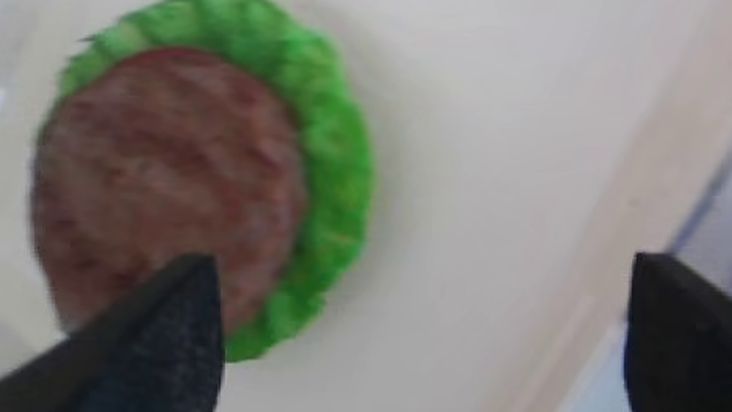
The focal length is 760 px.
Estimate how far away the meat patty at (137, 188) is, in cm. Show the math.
Real span ≈ 8.9 cm
Edge pixels: (33, 185), (305, 193)
Apparent span = √((305 - 33)² + (193 - 185)²) = 272 px
Depth = focal length × real span / apparent span = 760 × 8.9 / 272 = 24.9 cm
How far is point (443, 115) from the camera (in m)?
0.240
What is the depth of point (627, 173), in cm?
22.3
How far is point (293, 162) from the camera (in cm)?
23.1
